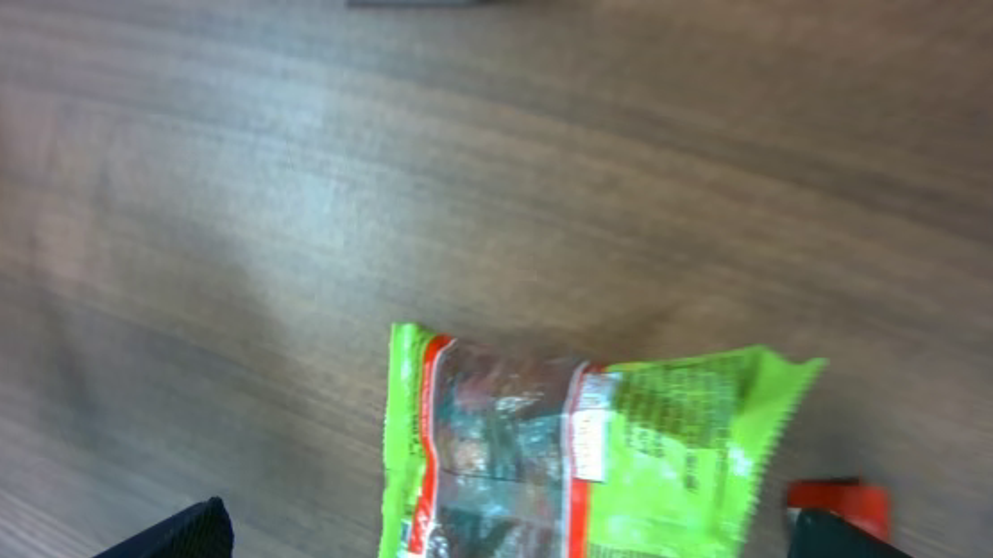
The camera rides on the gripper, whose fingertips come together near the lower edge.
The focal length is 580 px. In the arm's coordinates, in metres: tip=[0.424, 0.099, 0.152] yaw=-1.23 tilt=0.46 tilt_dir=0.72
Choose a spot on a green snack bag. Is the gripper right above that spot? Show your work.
Green snack bag: at (573, 467)
Going straight down, the gripper lands at: (567, 423)
Offset right in the picture ≈ 0.002 m
Offset up in the picture ≈ -0.015 m
Picture right, in the arm's axes = (cos(yaw), sin(yaw)) = (cos(-1.23), sin(-1.23)) = (0.334, -0.942)
Picture up, in the arm's axes = (-sin(yaw), cos(yaw)) = (0.942, 0.334)
Move = offset right × picture right + offset up × picture up = 0.002 × (0.334, -0.942) + (-0.015) × (0.942, 0.334) = (-0.013, -0.007) m
Target = tip + move = (0.424, 0.099) + (-0.013, -0.007) = (0.411, 0.092) m
Distance to move = √((-0.013)² + (-0.007)²) = 0.015 m
Lined up (within 0.02 m)? 0.015 < 0.02, so yes
